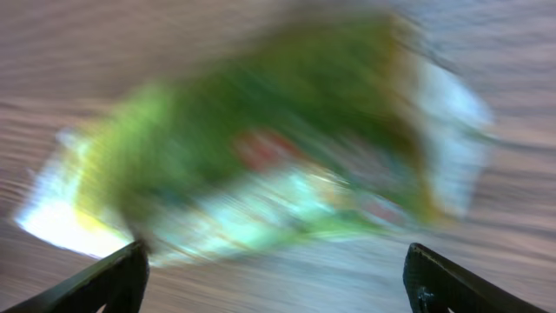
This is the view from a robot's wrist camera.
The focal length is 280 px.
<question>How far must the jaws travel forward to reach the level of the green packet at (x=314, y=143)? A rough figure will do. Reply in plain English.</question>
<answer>Approx. 0.03 m.</answer>
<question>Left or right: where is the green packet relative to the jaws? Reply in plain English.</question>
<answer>Right, judging by the image.</answer>
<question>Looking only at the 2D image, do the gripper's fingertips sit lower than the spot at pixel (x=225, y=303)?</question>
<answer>No.</answer>
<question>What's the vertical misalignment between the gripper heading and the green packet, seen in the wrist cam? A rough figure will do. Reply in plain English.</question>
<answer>0.03 m up in the wrist view.</answer>
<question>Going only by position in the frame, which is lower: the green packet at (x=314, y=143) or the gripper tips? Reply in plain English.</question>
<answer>In the frame, the gripper tips appear lower than the green packet at (x=314, y=143).</answer>
